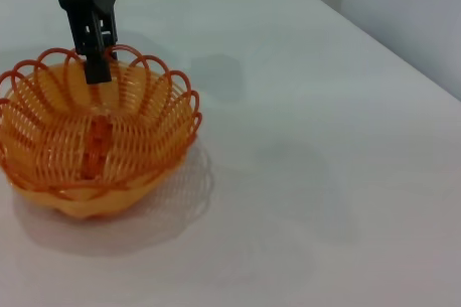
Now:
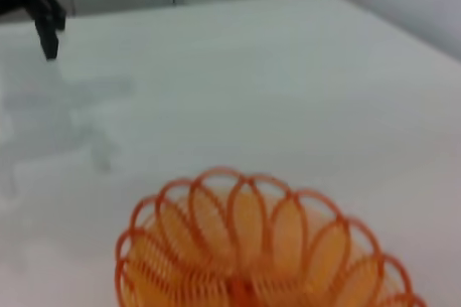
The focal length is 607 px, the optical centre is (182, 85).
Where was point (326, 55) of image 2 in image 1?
[298, 57]
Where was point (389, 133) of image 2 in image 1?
[352, 144]
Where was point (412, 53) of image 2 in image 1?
[385, 65]
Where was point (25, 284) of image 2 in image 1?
out of view
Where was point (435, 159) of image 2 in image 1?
[396, 177]
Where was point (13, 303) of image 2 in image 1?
out of view
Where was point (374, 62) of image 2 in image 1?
[347, 70]
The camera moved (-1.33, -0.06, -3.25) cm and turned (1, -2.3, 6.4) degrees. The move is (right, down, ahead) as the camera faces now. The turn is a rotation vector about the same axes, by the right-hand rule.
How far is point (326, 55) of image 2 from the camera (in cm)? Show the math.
Match in image 1: (298, 57)
Lens distortion: small
With the camera's turn undone = (298, 57) rotated by (-1, 2.3, -6.4) degrees = (320, 53)
Shift in x = 320 - 326 = -6 px, too small to triangulate
Depth by eye ≈ 71.5 cm
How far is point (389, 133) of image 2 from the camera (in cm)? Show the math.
Match in image 1: (352, 144)
Lens distortion: small
With the camera's turn undone = (352, 144) rotated by (-1, 2.3, -6.4) degrees = (385, 135)
Shift in x = 385 - 389 = -4 px, too small to triangulate
Depth by eye ≈ 55.1 cm
